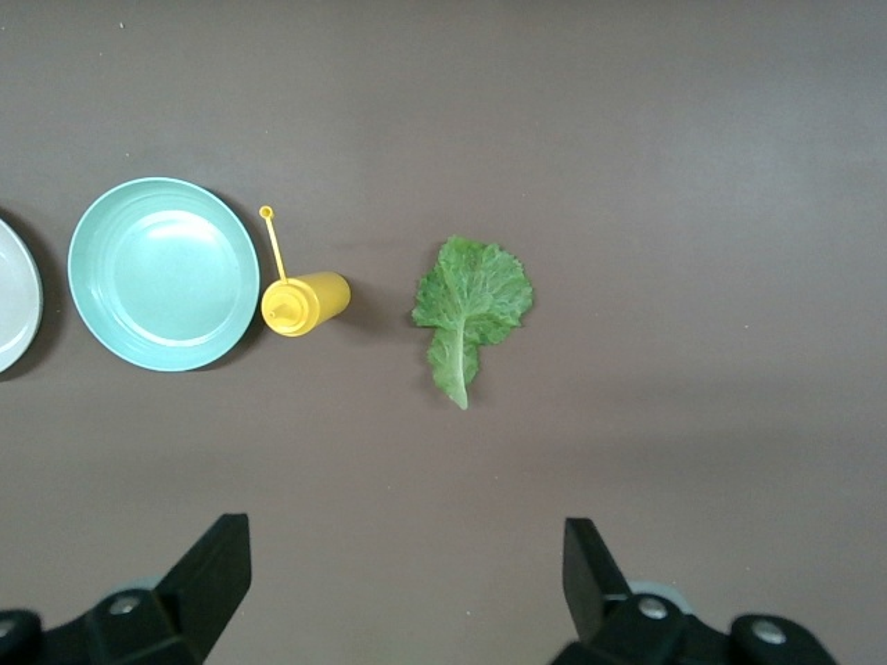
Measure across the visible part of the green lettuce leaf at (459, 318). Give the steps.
True size ~ 13.8 cm
Opposite edges: (431, 363), (502, 251)
Size in pixels = sqrt((502 - 431)**2 + (363 - 251)**2) = 133 px
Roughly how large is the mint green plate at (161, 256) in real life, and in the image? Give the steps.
True size ~ 19.9 cm
Opposite edges: (163, 178), (163, 370)
Size in pixels = 370 - 178 = 192 px
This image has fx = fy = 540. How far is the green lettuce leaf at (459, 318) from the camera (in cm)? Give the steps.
Distance = focal length * true size / size in pixels = 540 * 13.8 / 133 = 56.0 cm
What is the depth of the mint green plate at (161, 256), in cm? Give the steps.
Distance = focal length * true size / size in pixels = 540 * 19.9 / 192 = 56.0 cm
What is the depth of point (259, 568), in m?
0.621
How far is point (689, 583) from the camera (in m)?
0.613
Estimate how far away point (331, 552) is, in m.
0.617
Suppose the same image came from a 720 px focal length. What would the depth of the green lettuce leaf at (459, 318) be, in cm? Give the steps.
Distance = focal length * true size / size in pixels = 720 * 13.8 / 133 = 74.7 cm
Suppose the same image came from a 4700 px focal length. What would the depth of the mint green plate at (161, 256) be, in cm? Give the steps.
Distance = focal length * true size / size in pixels = 4700 * 19.9 / 192 = 487.1 cm
